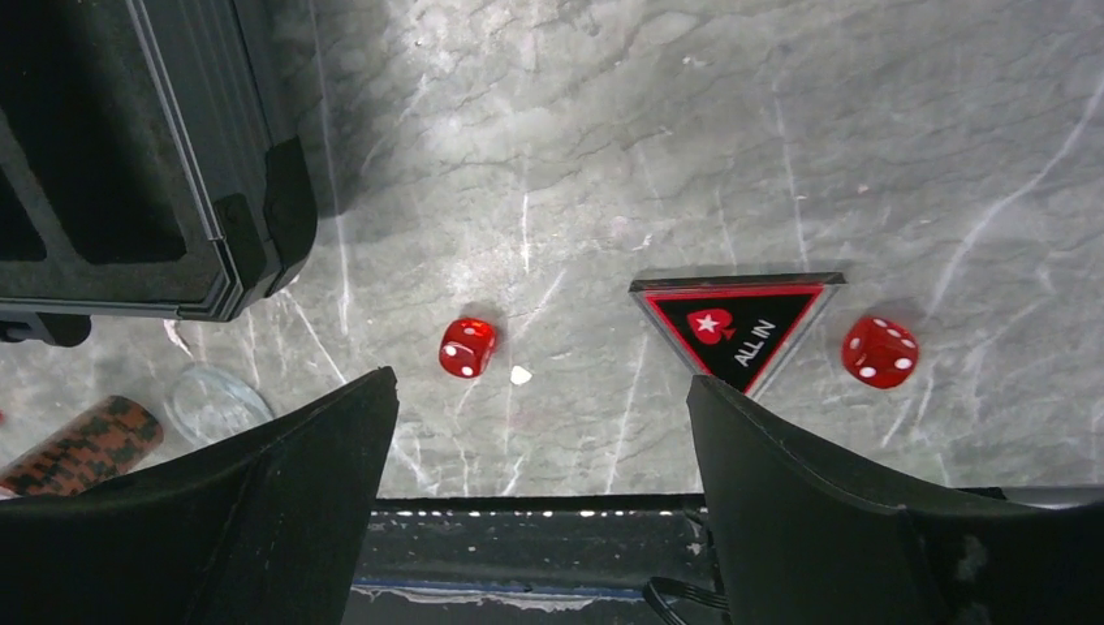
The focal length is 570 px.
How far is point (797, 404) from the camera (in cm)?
21.8
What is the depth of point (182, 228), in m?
0.160
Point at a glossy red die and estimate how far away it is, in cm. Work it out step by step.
Position in the image: (879, 352)
Edge pixels: (867, 383), (892, 322)
Span in the image = √((892 - 867)² + (383 - 322)²) = 66 px
Physical span ≈ 2.2 cm
Depth = focal length · physical span / span in the image = 570 · 2.2 / 66 = 19.0 cm
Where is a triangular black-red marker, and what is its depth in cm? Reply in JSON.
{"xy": [729, 319], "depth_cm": 19.8}
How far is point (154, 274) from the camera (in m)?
0.169
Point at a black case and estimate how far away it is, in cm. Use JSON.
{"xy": [177, 87], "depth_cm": 14.3}
